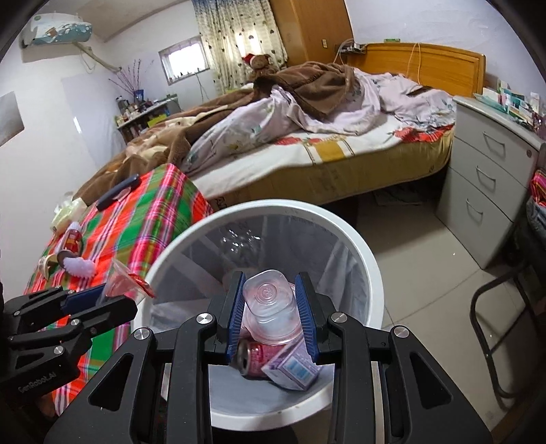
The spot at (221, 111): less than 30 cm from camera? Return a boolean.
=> False
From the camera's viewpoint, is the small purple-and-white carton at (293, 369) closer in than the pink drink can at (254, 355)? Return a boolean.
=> True
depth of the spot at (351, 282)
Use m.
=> Depth: 0.20 m.
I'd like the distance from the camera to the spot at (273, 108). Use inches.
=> It's roughly 27 in from the lens.
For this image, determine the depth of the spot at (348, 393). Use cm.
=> 4 cm.
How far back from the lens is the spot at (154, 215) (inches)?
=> Roughly 13 in.
